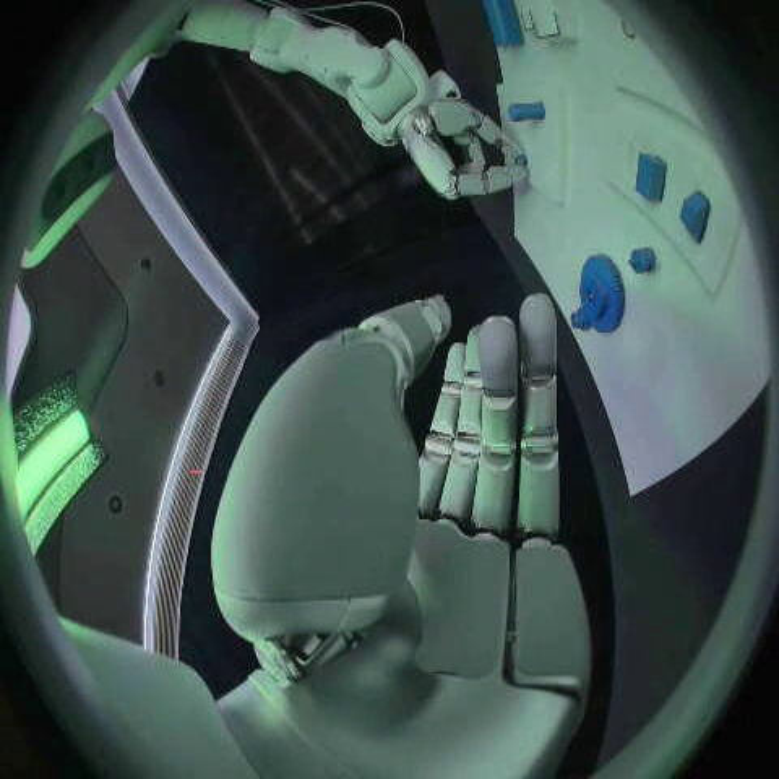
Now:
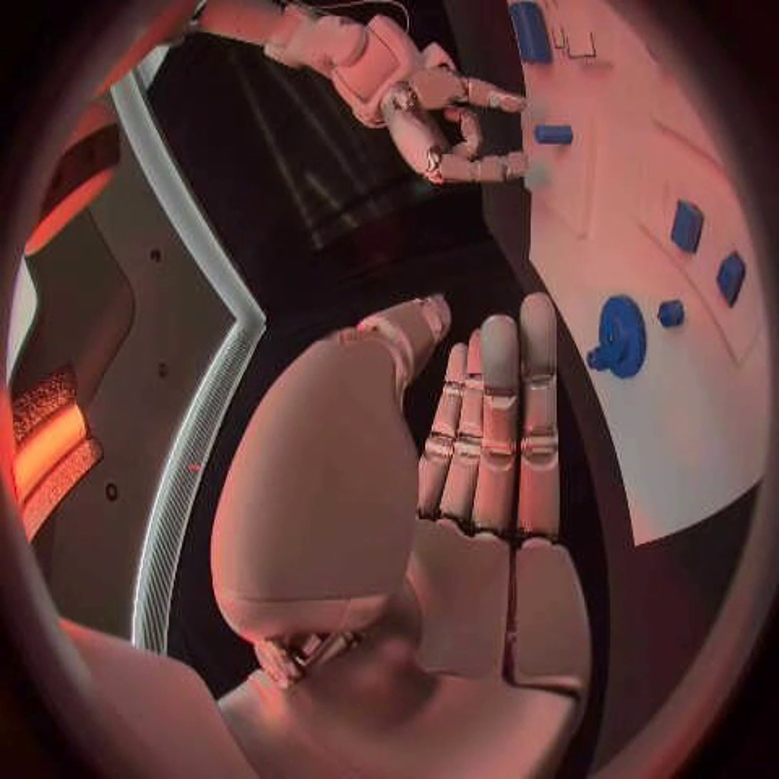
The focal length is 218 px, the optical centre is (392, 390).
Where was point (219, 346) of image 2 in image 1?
[214, 349]
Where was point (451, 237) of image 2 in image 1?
[439, 223]
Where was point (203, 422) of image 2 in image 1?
[201, 427]
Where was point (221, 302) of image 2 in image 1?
[213, 305]
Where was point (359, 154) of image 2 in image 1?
[344, 147]
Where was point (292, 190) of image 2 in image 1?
[279, 188]
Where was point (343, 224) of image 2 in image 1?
[330, 217]
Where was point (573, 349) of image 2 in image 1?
[559, 316]
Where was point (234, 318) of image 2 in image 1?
[227, 320]
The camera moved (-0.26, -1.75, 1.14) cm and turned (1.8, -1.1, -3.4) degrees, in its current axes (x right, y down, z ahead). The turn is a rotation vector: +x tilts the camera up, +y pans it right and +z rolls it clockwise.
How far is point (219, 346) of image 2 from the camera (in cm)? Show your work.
Match in image 1: (214, 349)
Lens distortion: too large to triangulate
Depth by eye ≈ 119.9 cm
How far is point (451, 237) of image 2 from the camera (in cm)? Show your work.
Match in image 1: (439, 223)
Lens distortion: too large to triangulate
Depth by eye ≈ 106.4 cm
